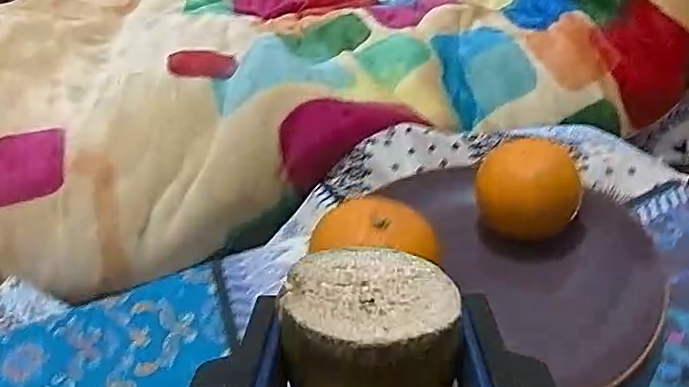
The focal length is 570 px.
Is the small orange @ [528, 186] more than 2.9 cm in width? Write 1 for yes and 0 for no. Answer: 1
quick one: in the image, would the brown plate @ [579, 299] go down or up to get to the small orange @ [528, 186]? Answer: Up
